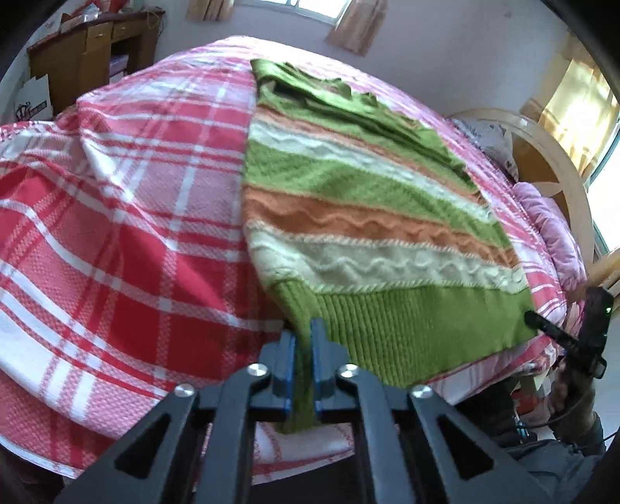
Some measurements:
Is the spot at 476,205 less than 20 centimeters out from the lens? no
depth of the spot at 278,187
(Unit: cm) 15.8
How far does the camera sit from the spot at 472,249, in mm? 228
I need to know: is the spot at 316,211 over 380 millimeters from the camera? no
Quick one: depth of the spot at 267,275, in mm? 115
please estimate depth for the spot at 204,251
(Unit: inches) 5.1
